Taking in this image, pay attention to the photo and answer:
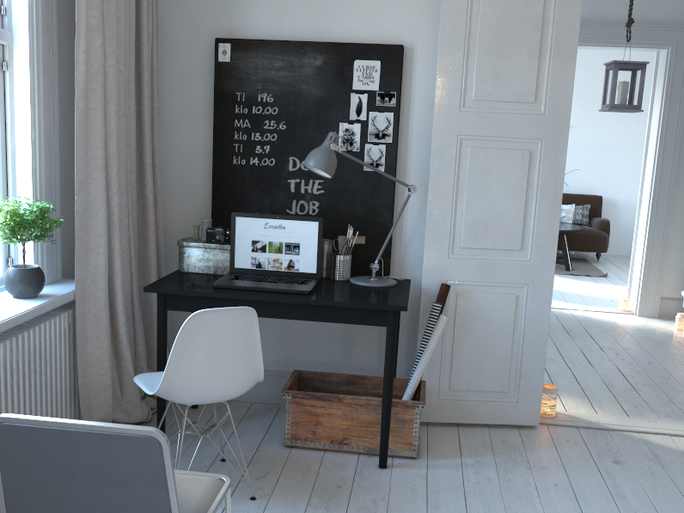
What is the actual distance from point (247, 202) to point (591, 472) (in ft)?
6.97

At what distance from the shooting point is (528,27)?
3.64 m

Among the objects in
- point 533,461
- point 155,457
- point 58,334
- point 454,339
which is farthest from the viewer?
point 454,339

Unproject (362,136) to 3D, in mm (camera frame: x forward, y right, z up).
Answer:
(3852, 101, 605)

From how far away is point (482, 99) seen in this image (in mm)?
3678

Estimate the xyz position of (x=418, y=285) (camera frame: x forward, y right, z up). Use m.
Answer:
(3.99, 0.40, -0.15)

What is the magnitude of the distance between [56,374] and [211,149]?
1423 millimetres

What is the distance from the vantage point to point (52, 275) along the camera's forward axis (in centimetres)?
339

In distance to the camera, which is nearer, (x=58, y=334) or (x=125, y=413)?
(x=58, y=334)

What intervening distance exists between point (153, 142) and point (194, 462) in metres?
1.61

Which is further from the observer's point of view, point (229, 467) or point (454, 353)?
point (454, 353)

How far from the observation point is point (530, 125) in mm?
3708

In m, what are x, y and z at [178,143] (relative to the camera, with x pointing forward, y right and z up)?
(4.02, -0.86, 0.59)

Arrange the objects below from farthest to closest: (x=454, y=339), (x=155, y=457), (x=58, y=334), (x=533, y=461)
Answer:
(x=454, y=339) > (x=533, y=461) > (x=58, y=334) > (x=155, y=457)

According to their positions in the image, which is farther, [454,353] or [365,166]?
[454,353]

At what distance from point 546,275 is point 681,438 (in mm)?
1128

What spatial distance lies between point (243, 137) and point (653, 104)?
446 cm

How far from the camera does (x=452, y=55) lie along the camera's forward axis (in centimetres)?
364

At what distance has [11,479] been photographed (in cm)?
177

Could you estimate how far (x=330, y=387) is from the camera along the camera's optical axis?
150 inches

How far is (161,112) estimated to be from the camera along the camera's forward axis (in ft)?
13.1

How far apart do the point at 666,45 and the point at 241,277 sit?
4.70 metres

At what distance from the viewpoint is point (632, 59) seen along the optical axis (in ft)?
33.8
